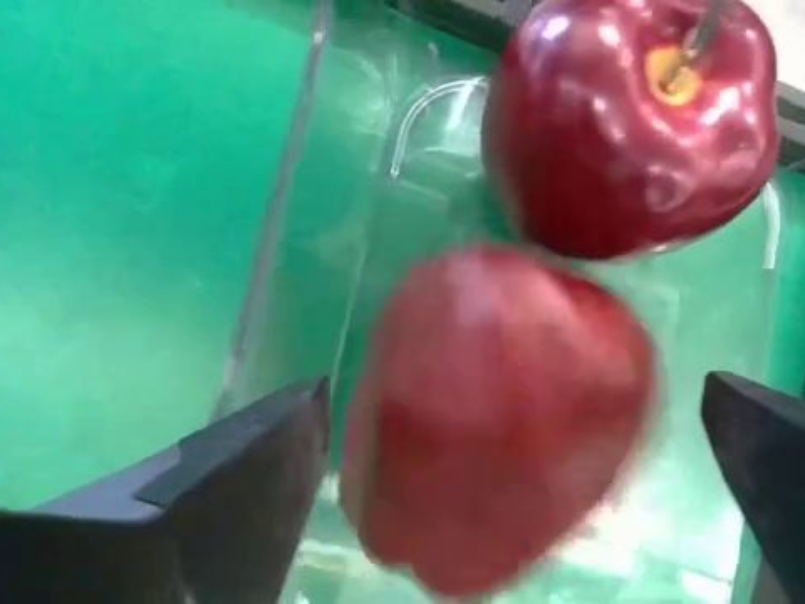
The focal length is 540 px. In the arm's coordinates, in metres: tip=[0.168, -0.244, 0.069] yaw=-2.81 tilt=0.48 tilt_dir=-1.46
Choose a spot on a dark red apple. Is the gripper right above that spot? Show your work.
Dark red apple: pixel (503, 400)
Going straight down, the gripper lands at: (528, 393)
Error right in the image ≈ -0.006 m
Error up in the image ≈ -0.001 m
Image right, in the arm's axes = (cos(yaw), sin(yaw)) = (cos(-2.81), sin(-2.81)) = (-0.946, -0.326)
Image up, in the arm's axes = (-sin(yaw), cos(yaw)) = (0.326, -0.946)
Move = error right * image right + error up * image up = -0.006 * (-0.946, -0.326) + (-0.001) * (0.326, -0.946) = (0.005, 0.003) m
Goal = tip + move = (0.168, -0.244) + (0.005, 0.003) = (0.173, -0.241) m
Distance to move = sqrt(0.005^2 + 0.003^2) = 0.006 m
Lined up (within 0.02 m)? 0.006 < 0.02, so yes
